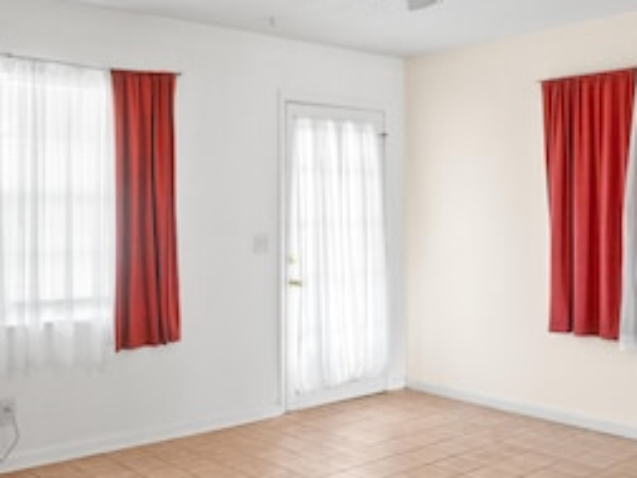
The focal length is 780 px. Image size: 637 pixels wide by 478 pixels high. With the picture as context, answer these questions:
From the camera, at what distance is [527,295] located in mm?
5593

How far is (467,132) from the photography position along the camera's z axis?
5.99 m

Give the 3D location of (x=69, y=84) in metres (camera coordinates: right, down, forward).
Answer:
(-1.43, -0.88, 4.43)

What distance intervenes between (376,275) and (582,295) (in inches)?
62.3

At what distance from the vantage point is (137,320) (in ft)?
15.2

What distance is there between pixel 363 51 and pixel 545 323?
2399 mm

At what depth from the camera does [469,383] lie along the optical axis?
19.5 feet

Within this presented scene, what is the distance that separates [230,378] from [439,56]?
2.94 metres

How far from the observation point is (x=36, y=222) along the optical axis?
4250 millimetres

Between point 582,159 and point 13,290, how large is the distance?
141 inches

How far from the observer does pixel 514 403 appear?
5.65 metres

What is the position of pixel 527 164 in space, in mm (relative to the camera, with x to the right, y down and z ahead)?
(1436, -502, 5614)

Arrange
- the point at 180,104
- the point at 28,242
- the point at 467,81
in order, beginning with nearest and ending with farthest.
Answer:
the point at 28,242 < the point at 180,104 < the point at 467,81

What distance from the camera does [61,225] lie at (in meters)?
4.37

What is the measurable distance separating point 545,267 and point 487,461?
5.21 ft

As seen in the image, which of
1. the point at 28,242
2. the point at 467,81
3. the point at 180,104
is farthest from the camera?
the point at 467,81

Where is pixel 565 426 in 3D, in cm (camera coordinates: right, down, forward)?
(164, 127, 530)

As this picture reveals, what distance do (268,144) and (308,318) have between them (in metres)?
1.28

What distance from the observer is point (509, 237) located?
225 inches

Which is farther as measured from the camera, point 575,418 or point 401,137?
point 401,137

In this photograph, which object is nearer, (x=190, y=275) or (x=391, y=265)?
(x=190, y=275)

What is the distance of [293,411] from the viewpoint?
5.57m
